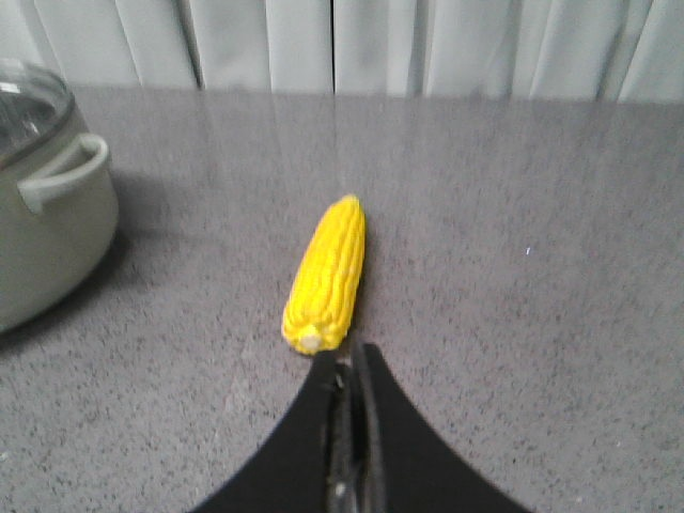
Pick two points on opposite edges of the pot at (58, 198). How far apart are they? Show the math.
Actual span ~ 18.6 cm
Opposite edges: (58, 78), (58, 299)
Span in pixels = 299 - 78 = 221 px
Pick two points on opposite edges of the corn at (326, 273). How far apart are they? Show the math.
Actual span ~ 4.6 cm
Opposite edges: (301, 264), (357, 284)
Span in pixels = sqrt((357 - 301)**2 + (284 - 264)**2) = 59 px
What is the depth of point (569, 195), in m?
0.538
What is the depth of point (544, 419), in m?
0.345
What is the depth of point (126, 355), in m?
0.390
